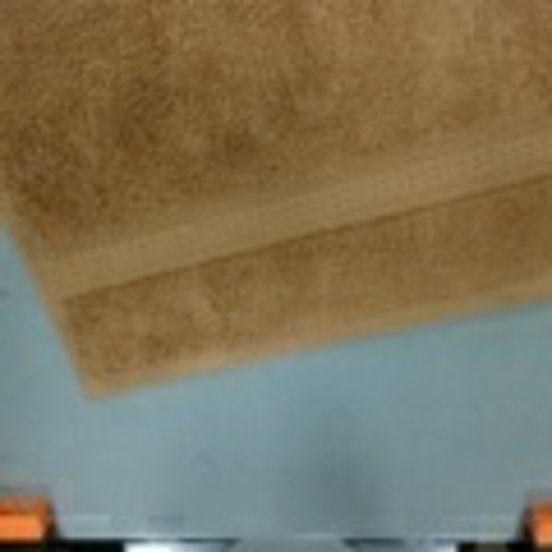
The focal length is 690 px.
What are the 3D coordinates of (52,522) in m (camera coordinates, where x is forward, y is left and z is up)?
(0.391, 0.136, -0.124)

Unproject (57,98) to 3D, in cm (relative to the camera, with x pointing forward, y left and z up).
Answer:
(29.7, 10.1, 8.4)

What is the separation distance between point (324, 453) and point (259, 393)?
5.1 centimetres

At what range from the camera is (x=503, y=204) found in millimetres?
320

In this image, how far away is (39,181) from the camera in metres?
0.312

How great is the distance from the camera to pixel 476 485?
1.273 feet

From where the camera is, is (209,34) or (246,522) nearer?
(209,34)

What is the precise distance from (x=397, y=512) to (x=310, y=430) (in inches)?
2.94

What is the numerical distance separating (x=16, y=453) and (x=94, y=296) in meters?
0.104

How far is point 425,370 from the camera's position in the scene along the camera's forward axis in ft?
1.173

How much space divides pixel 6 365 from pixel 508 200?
256 mm

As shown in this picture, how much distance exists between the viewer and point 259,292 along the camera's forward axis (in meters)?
0.336

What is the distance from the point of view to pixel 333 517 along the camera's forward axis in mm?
397

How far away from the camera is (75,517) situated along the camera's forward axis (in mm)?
390

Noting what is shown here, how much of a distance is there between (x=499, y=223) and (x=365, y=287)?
0.224ft

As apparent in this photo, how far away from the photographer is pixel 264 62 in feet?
0.960

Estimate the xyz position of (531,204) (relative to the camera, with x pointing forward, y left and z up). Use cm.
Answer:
(32.0, -10.6, 4.3)

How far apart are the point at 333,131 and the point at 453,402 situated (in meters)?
0.156

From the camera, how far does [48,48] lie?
0.288 meters
